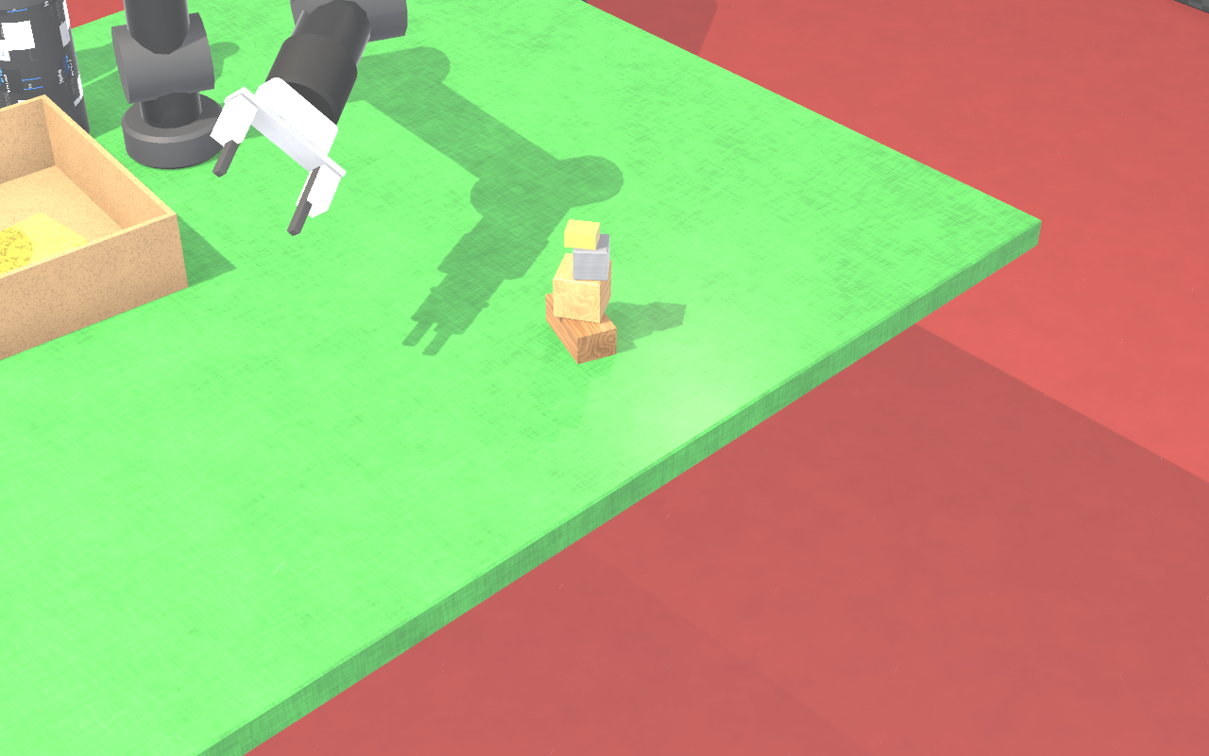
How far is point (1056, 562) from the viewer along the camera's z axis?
8.201 feet

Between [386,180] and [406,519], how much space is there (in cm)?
47.9

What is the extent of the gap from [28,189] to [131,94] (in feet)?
0.437

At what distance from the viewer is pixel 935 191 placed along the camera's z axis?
5.712 ft

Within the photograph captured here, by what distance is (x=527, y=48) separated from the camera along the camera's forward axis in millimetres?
1963

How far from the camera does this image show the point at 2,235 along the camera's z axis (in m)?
1.625

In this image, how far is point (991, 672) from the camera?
7.678 ft

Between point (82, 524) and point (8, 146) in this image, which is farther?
point (8, 146)

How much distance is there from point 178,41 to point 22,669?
0.681m

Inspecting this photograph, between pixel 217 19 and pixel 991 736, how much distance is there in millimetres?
1238

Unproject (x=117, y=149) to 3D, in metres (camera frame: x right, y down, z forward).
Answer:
(-0.471, -0.221, 1.795)

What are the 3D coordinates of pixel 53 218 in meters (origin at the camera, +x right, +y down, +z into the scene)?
(-0.503, -0.145, 1.692)

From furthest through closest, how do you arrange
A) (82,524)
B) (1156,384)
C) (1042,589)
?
(1156,384)
(1042,589)
(82,524)

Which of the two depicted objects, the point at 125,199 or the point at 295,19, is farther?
the point at 125,199

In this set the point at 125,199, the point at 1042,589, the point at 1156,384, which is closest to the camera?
the point at 125,199

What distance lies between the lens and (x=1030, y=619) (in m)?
2.415

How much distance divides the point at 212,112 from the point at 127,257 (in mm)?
274

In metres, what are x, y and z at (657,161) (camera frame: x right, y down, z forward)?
(0.051, -0.208, 1.782)

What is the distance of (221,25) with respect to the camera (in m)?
2.003

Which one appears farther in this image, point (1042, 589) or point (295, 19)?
point (1042, 589)

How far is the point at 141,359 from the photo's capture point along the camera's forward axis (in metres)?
1.529

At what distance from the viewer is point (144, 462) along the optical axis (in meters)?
1.426

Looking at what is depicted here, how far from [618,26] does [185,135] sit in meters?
0.505
